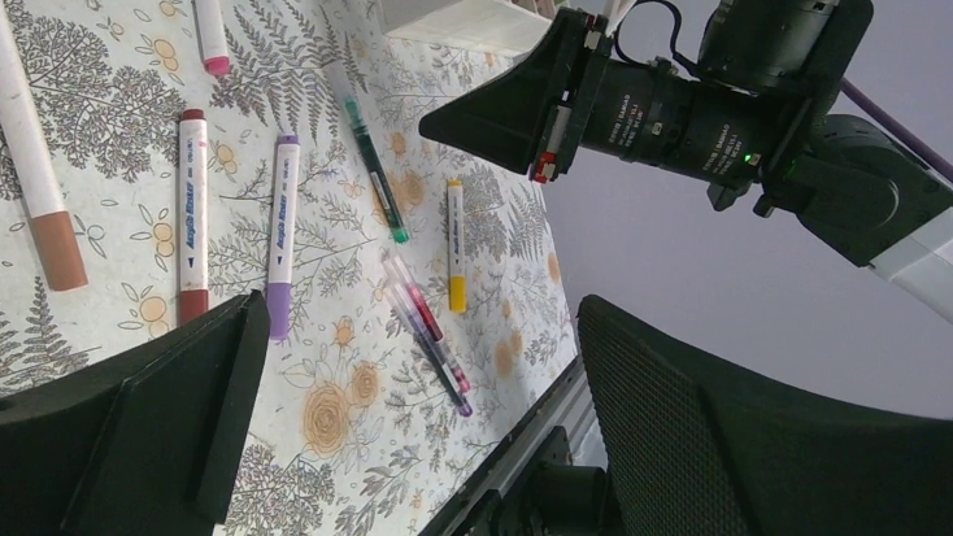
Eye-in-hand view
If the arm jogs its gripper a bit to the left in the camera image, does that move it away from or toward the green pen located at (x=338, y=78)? Toward
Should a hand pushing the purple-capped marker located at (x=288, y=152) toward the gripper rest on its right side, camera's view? No
